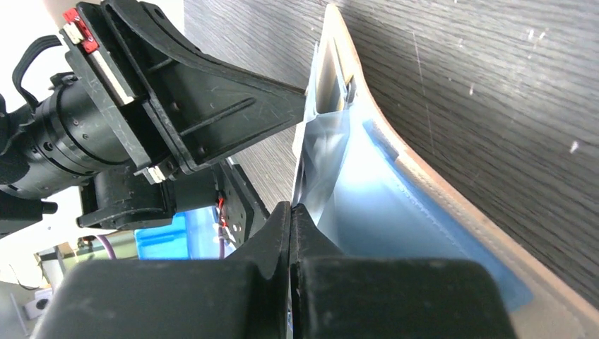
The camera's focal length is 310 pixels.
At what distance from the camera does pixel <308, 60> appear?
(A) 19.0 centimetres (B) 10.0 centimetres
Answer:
A
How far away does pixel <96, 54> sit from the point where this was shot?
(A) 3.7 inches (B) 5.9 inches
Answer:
B
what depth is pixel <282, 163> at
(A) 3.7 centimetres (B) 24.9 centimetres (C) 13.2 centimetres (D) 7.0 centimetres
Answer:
B
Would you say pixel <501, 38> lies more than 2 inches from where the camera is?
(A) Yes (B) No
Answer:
A
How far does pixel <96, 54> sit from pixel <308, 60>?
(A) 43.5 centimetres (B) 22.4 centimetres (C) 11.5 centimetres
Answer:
C
